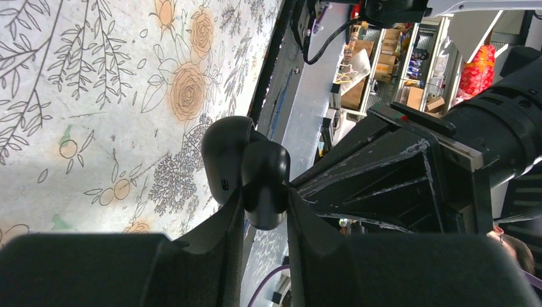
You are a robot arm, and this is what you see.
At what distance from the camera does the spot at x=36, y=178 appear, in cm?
11.2 centimetres
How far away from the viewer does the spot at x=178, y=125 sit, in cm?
19.2 centimetres
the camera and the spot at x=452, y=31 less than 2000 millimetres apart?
yes
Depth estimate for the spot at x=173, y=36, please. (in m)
0.165 metres
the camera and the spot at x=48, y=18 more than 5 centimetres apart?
yes
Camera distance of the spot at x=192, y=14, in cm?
17.6 centimetres
